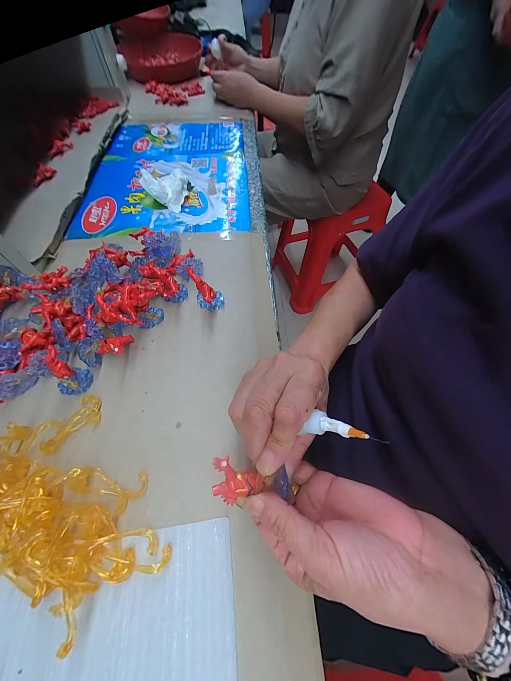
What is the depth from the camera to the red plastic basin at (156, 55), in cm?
77.9
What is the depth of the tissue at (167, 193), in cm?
43.5
